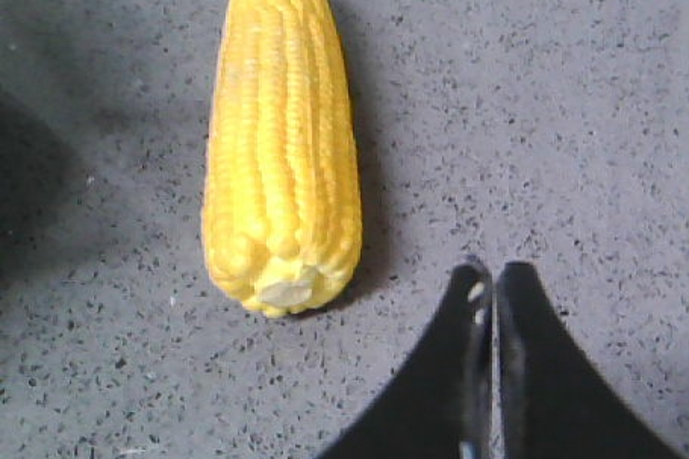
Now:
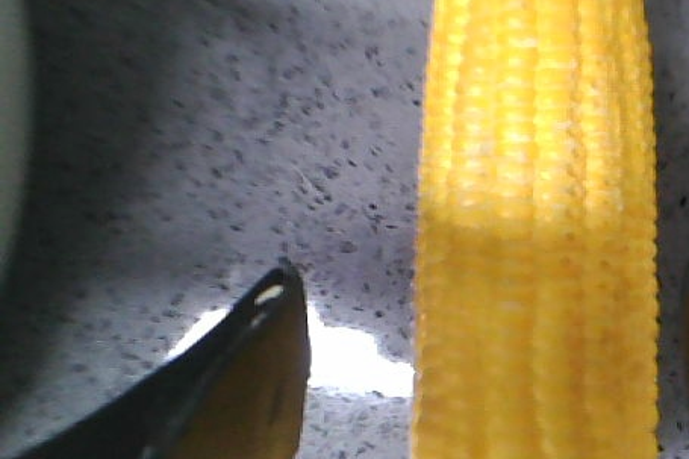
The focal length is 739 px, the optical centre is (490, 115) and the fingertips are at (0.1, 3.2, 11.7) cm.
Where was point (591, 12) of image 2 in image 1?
[289, 16]
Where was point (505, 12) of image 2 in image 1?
[245, 23]
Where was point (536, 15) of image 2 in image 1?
[261, 19]
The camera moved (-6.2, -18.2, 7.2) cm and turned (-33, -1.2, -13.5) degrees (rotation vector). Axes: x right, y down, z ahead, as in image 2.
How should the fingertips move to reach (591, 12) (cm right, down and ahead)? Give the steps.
Same point in image 1: (289, 16)
Lens distortion: small
Without the rotation = (289, 16) rotated by (33, 1.2, 13.5) degrees = (342, -578)
Shift in y = -578 - 12 = -590 px
Pixels from centre = -578 - 115 = -693 px
Depth = (focal length · move down - pixels from centre · move ahead) / shift = (739 · (-18.2) - (-693) · 7.2) / (-590) = (-13449.8 - (-4989.6)) / (-590) = -8460.2 / (-590) = 14.3 cm
Right of the camera = (x - centre x) · depth / focal length = (591 - 490) · 14.3 / 739 = 2.0 cm
Down from the camera = (y - centre y) · depth / focal length = (12 - 115) · 14.3 / 739 = -2.0 cm
From the fingertips = (right, down, depth) - fingertips = (2.0, -2.0, 14.3) - (0.1, 3.2, 11.7) = (1.9, -5.2, 2.6) cm
Would closing now pinch that exact spot? no
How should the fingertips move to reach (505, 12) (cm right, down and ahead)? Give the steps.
Same point in image 1: (245, 23)
Lens distortion: small
Without the rotation = (245, 23) rotated by (33, 1.2, 13.5) degrees = (284, -582)
Shift in y = -582 - 12 = -594 px
Pixels from centre = -582 - 115 = -697 px
Depth = (focal length · move down - pixels from centre · move ahead) / shift = (739 · (-18.2) - (-697) · 7.2) / (-594) = (-13449.8 - (-5018.4)) / (-594) = -8431.4 / (-594) = 14.2 cm
Right of the camera = (x - centre x) · depth / focal length = (505 - 490) · 14.2 / 739 = 0.3 cm
Down from the camera = (y - centre y) · depth / focal length = (12 - 115) · 14.2 / 739 = -2.0 cm
From the fingertips = (right, down, depth) - fingertips = (0.3, -2.0, 14.2) - (0.1, 3.2, 11.7) = (0.2, -5.2, 2.5) cm
Would closing now pinch that exact spot? no
